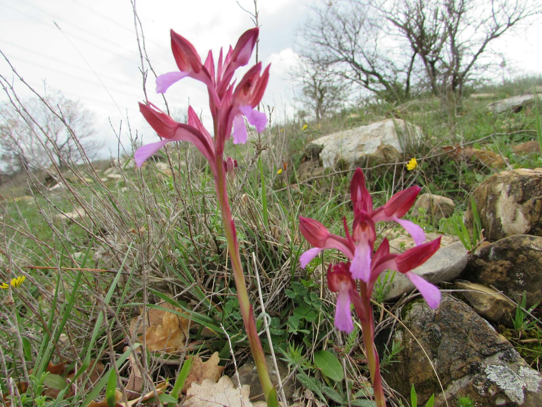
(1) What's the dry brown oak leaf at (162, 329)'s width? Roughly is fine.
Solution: 0.05 m
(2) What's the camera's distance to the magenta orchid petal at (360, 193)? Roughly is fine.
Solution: 0.22 m
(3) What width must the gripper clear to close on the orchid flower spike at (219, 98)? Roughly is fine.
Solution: 0.07 m
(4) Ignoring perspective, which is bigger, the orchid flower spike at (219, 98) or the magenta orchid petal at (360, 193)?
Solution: the orchid flower spike
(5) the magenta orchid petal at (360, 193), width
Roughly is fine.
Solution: 0.01 m
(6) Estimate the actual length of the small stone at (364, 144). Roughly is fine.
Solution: 0.30 m
